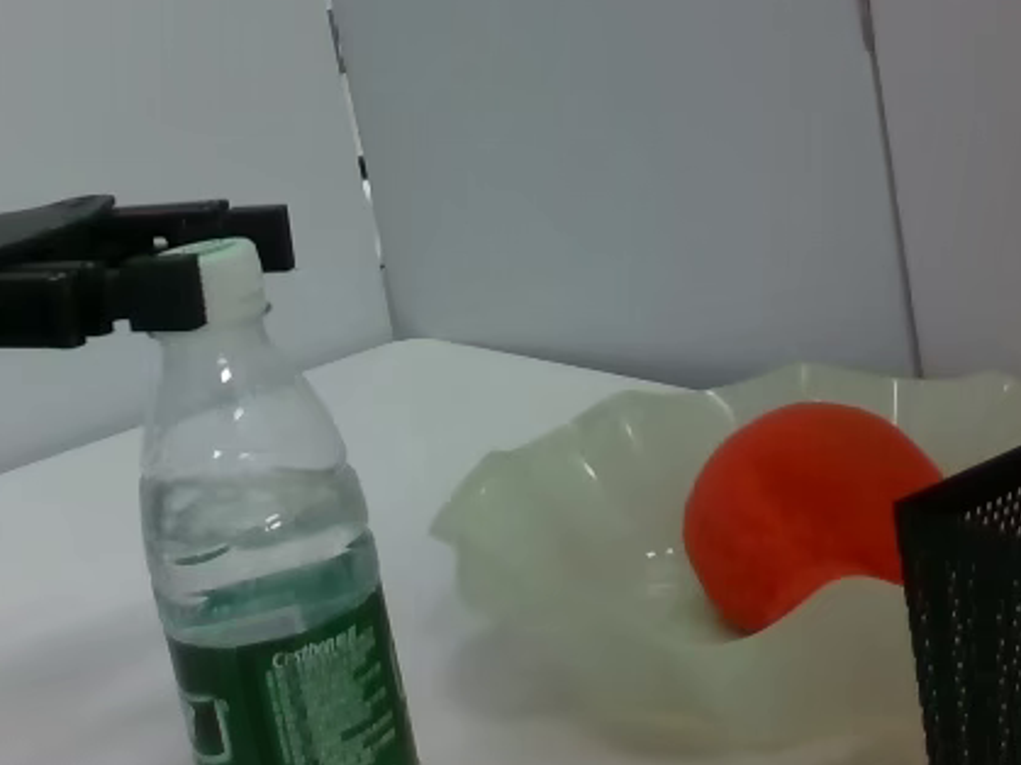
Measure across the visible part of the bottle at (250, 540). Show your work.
Physical size ≈ 5.8 cm
Edge pixels: (150, 561), (365, 517)
Size in the image = √((365 − 150)² + (561 − 517)²) = 219 px
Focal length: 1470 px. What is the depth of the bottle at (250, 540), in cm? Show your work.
Depth = focal length × physical size / size in the image = 1470 × 5.8 / 219 = 38.9 cm
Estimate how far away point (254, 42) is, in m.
0.961
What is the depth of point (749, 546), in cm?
47.8
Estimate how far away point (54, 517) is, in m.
0.778
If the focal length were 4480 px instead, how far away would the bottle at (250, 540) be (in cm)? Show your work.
Depth = focal length × physical size / size in the image = 4480 × 5.8 / 219 = 118.6 cm
